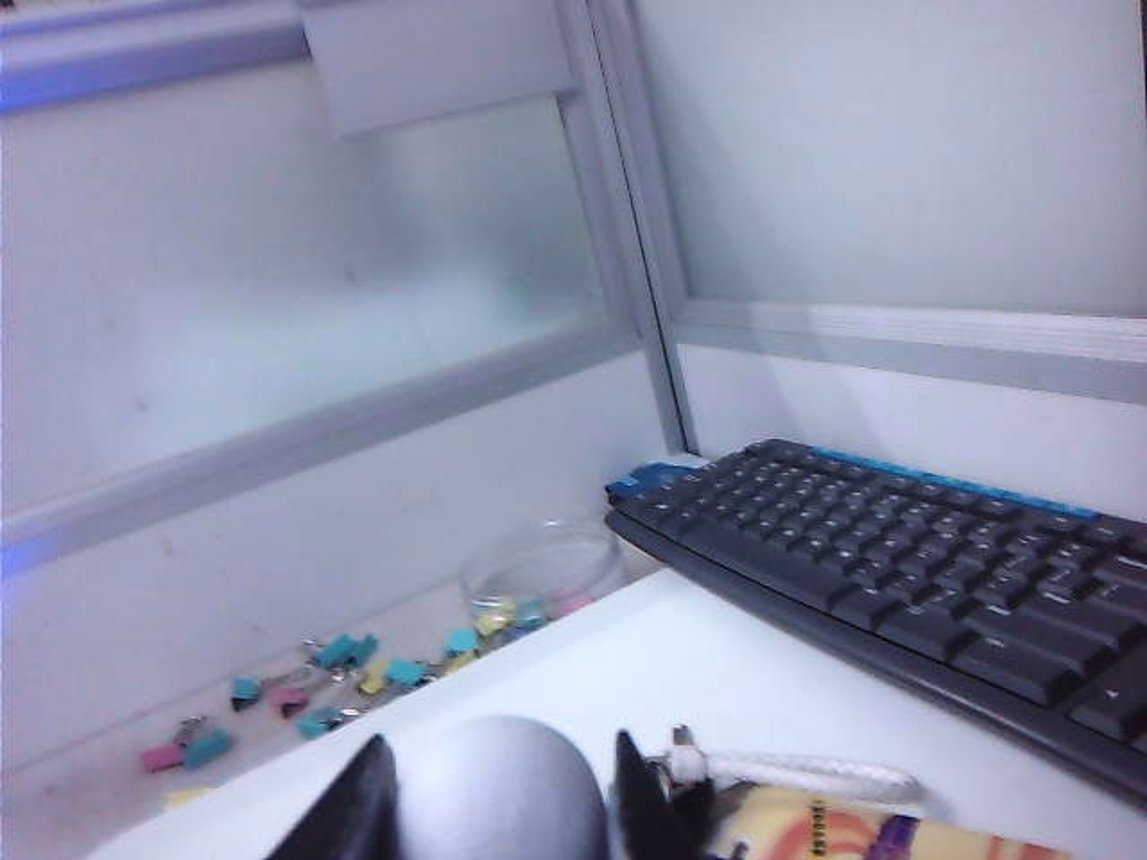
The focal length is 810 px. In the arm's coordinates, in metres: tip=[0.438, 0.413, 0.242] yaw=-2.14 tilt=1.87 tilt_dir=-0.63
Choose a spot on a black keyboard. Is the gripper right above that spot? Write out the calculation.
Black keyboard: pixel (997, 601)
Where the gripper would land: (507, 744)
Offset right in the picture ≈ 0.145 m
Offset up in the picture ≈ 0.214 m
Picture right, in the arm's axes = (cos(yaw), sin(yaw)) = (cos(-2.14), sin(-2.14)) = (-0.539, -0.842)
Picture up, in the arm's axes = (-sin(yaw), cos(yaw)) = (0.842, -0.539)
Move = offset right × picture right + offset up × picture up = 0.145 × (-0.539, -0.842) + 0.214 × (0.842, -0.539) = (0.102, -0.237) m
New position = tip + move = (0.438, 0.413) + (0.102, -0.237) = (0.540, 0.176) m
Length of the move = √(0.102² + (-0.237)²) = 0.258 m
Lined up (within 0.02 m)? 0.258 ≥ 0.02, so no
